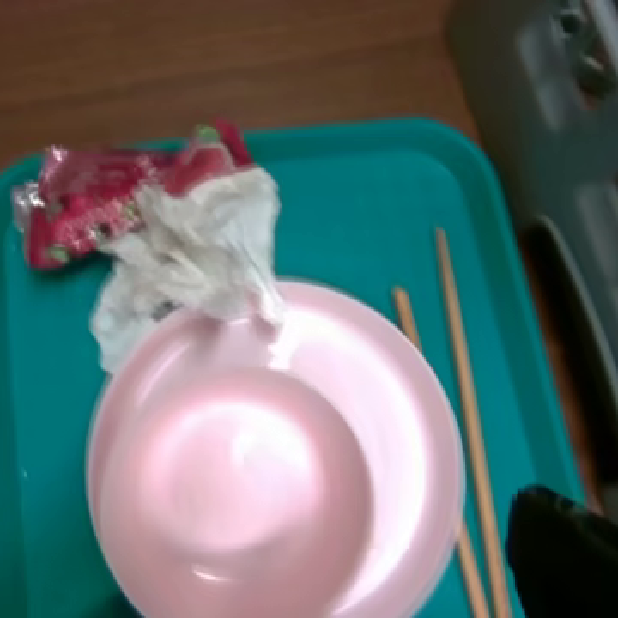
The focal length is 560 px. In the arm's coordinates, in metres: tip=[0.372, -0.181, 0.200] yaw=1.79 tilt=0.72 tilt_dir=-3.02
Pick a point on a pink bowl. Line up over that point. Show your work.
Pink bowl: at (234, 522)
Where the gripper would land: (206, 473)
Gap right in the picture ≈ 0.014 m
Gap up in the picture ≈ -0.024 m
Picture right, in the arm's axes = (cos(yaw), sin(yaw)) = (cos(1.79), sin(1.79)) = (-0.217, 0.976)
Picture up, in the arm's axes = (-sin(yaw), cos(yaw)) = (-0.976, -0.217)
Move = gap right × picture right + gap up × picture up = 0.014 × (-0.217, 0.976) + (-0.024) × (-0.976, -0.217) = (0.020, 0.019) m
New position = tip + move = (0.372, -0.181) + (0.020, 0.019) = (0.392, -0.162) m
Distance to move = √(0.020² + 0.019²) = 0.028 m
Lined up to begin with (within 0.02 m)? 0.028 ≥ 0.02, so no
